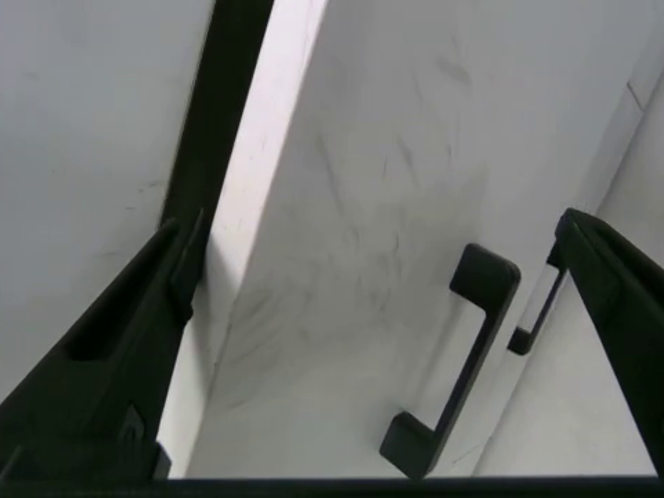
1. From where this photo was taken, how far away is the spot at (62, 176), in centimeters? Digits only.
11.8
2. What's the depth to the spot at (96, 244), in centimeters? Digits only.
12.9
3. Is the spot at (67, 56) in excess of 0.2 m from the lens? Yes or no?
No.
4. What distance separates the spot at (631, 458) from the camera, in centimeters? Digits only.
47.7
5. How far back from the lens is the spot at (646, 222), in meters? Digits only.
0.448
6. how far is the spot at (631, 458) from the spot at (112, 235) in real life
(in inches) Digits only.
22.5
